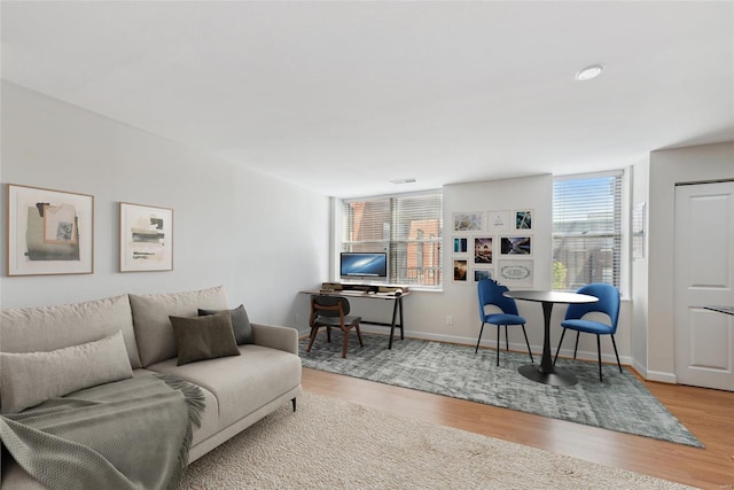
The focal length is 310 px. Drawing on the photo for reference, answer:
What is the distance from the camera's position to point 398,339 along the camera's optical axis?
15.7 ft

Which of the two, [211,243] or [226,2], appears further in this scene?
[211,243]

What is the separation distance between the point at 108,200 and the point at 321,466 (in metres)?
2.56

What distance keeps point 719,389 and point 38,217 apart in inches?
233

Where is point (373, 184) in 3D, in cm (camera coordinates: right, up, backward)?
(10, 93, -466)

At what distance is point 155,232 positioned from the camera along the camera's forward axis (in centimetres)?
279

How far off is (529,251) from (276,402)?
3.61 metres

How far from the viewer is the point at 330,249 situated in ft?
18.6

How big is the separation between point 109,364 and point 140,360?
0.39 metres

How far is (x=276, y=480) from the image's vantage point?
1759mm

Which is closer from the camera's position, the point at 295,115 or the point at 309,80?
the point at 309,80

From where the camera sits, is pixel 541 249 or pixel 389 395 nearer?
pixel 389 395

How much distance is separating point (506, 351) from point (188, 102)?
14.4ft

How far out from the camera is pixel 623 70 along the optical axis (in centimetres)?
178

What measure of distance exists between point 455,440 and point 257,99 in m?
2.78

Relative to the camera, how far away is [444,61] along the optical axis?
1.71m

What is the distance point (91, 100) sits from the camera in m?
2.20

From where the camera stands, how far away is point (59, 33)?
154 centimetres

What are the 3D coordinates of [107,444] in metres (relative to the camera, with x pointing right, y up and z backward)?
(-1.16, -0.89, -1.37)

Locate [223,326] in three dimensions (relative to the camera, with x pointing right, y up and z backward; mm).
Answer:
(-1160, -656, -2463)

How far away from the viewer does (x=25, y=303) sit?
2.03 m

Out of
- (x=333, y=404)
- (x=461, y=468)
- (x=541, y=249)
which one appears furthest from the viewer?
(x=541, y=249)

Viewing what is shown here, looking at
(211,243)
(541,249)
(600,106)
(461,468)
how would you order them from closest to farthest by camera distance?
(461,468)
(600,106)
(211,243)
(541,249)
